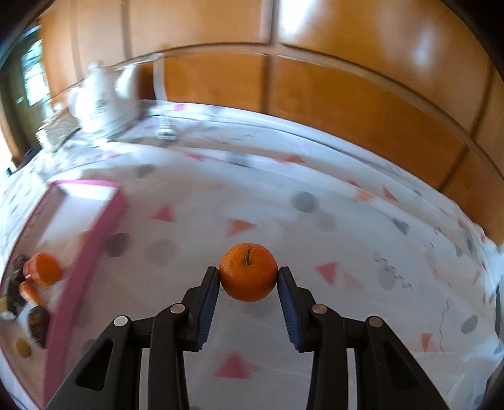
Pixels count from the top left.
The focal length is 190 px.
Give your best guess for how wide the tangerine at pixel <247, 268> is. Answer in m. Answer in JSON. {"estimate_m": 0.035}
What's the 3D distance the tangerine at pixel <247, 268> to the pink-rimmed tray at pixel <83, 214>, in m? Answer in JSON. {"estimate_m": 0.240}
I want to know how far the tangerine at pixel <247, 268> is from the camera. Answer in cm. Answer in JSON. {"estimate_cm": 11.2}
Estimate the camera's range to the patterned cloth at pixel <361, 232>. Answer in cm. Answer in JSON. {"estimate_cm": 20.6}
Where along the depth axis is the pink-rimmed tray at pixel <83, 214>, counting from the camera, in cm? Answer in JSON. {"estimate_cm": 19.3}
